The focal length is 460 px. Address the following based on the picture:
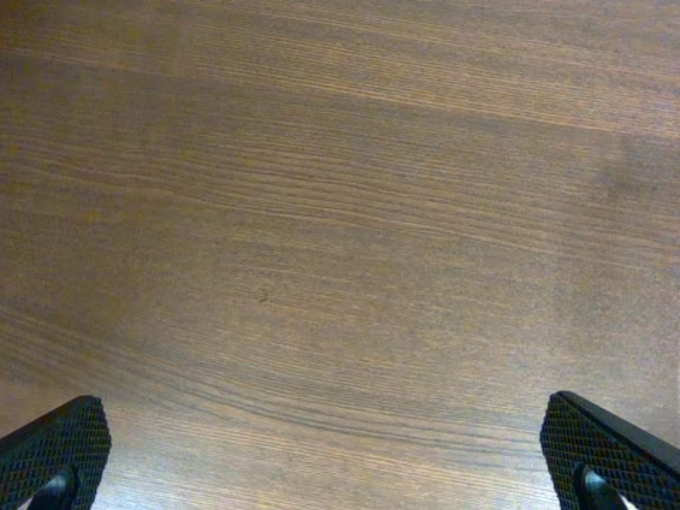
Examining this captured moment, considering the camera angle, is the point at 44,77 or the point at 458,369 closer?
the point at 458,369

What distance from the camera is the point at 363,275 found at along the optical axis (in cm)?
36.9

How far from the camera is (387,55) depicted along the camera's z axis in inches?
15.05

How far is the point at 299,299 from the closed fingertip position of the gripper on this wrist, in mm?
277

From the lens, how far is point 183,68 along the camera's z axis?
39.0 centimetres

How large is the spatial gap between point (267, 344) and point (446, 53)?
0.280 metres

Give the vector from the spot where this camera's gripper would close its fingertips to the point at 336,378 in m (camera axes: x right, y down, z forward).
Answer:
(0.000, 0.064, 0.269)

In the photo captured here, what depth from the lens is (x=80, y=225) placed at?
0.384 m

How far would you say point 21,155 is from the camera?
1.286 feet

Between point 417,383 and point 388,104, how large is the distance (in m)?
0.226

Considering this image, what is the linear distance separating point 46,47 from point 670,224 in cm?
54.4

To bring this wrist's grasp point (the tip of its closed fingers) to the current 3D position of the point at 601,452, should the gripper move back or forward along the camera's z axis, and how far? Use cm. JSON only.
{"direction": "back", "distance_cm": 1.8}

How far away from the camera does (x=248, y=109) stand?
1.262ft

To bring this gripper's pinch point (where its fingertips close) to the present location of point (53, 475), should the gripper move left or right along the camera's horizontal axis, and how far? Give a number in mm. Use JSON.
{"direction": "left", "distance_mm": 45}

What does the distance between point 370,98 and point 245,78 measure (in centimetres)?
10.7

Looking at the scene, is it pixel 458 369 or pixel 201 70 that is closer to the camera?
pixel 458 369

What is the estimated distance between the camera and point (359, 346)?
0.365 m

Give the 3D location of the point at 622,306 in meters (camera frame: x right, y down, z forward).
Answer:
(0.218, 0.040, 0.358)

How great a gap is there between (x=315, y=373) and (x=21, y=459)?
12.00 inches

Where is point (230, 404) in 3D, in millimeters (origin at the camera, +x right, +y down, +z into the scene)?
(-88, 120, 367)

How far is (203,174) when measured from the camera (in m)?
0.382

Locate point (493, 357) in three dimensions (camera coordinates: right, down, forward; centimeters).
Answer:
(11.9, 8.0, 36.0)

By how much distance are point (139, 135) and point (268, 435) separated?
272mm

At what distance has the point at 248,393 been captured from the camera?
0.367m
